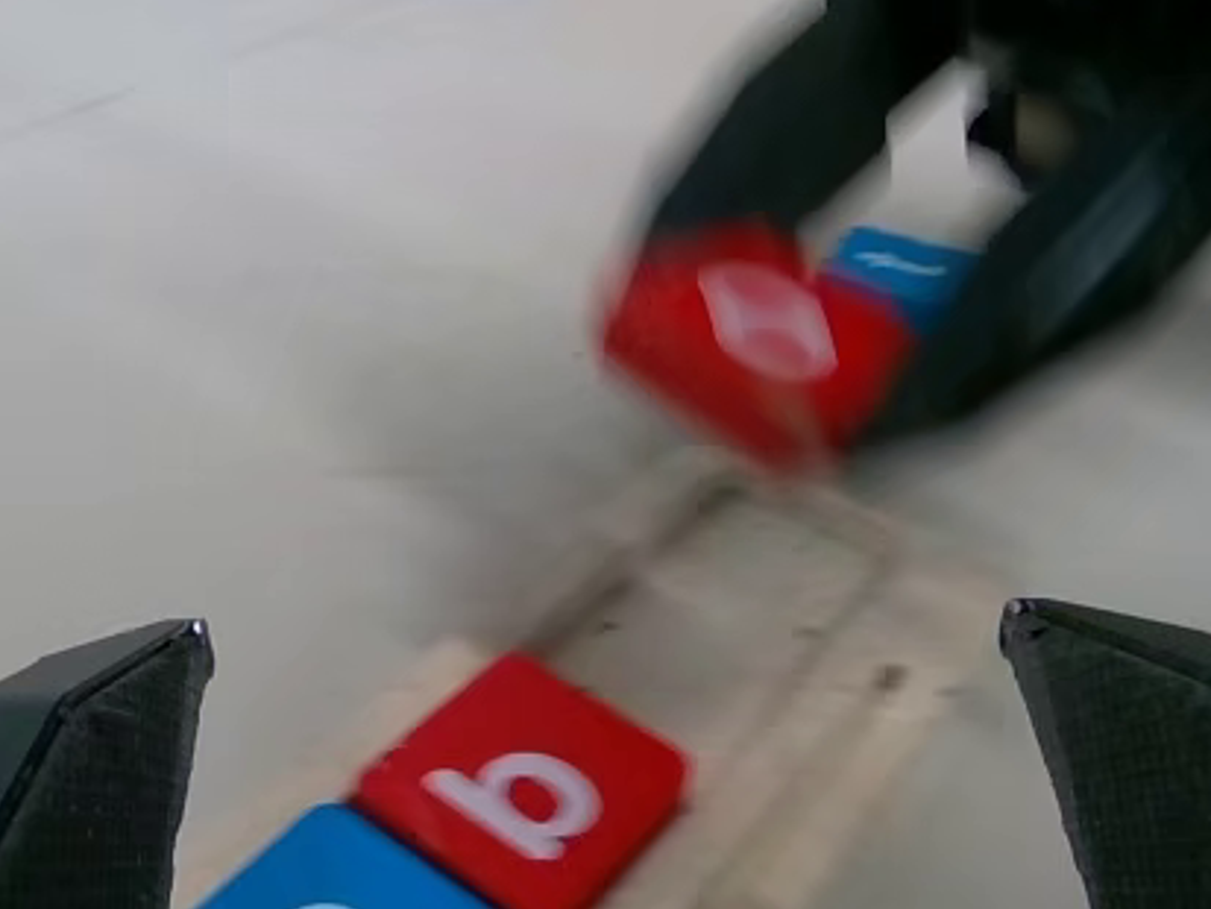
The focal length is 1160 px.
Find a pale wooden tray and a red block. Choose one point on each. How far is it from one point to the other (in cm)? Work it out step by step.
Pale wooden tray: at (760, 623), depth ~ 17.6 cm
Red block: at (526, 784), depth ~ 14.0 cm
Gap in the image plane ~ 4.1 cm
Depth gap = 17.6 - 14.0 = 3.6 cm
Distance = sqrt(gap in the image plane**2 + depth gap**2) = sqrt(4.1**2 + 3.6**2) = 5.5 cm
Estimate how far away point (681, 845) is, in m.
0.143
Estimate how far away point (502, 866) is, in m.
0.131
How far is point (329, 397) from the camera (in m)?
0.221
